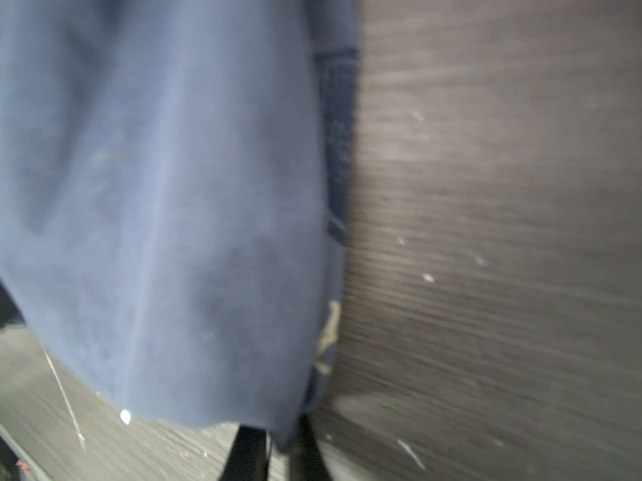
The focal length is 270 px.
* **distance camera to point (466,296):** 0.068 meters
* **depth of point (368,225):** 0.071 meters
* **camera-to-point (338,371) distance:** 0.086 meters
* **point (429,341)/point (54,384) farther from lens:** Point (54,384)
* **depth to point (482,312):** 0.067 meters
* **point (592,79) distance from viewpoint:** 0.054 meters
